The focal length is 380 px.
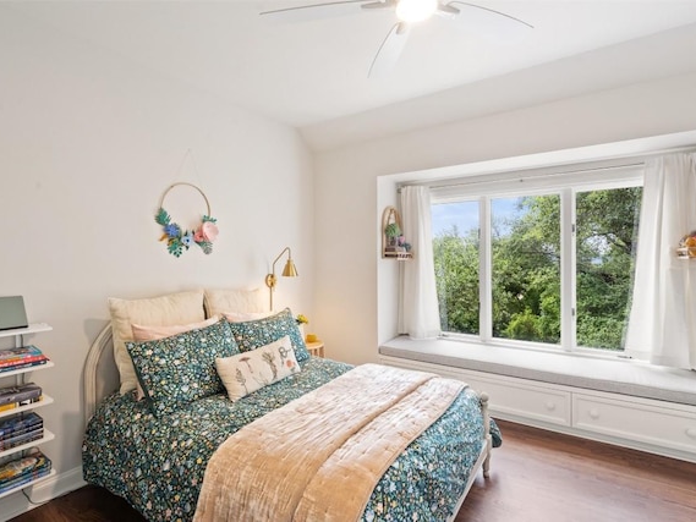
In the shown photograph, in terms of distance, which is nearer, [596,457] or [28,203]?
[28,203]

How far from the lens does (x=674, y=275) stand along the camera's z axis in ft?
9.32

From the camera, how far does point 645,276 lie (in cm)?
299

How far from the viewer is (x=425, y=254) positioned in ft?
13.0

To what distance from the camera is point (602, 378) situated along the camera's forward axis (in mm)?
2753

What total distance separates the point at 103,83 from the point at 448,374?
3353mm

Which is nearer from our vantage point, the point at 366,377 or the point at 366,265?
the point at 366,377

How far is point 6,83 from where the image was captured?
2034 mm

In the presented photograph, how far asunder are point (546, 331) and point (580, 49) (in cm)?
233

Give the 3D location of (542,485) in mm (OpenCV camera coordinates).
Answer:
(1160, 1341, 2289)

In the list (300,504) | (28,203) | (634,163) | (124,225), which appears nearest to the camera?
(300,504)

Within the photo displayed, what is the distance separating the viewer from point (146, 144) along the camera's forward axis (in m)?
2.63

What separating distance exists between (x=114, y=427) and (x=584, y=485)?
8.86 ft

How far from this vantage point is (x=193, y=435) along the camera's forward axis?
177cm

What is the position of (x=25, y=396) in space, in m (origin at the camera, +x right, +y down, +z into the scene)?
(-1.61, 0.68, 1.90)

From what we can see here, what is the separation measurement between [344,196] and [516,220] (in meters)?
1.71

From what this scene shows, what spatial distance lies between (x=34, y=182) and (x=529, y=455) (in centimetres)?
351

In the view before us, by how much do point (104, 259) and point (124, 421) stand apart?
1007mm

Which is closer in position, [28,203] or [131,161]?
[28,203]

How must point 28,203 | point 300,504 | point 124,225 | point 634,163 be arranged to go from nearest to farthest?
point 300,504 < point 28,203 < point 124,225 < point 634,163

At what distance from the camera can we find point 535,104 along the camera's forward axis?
291 centimetres

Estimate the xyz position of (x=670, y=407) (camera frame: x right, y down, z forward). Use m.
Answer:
(2.11, 0.96, 2.52)

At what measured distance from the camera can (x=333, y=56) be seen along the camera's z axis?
2501 mm
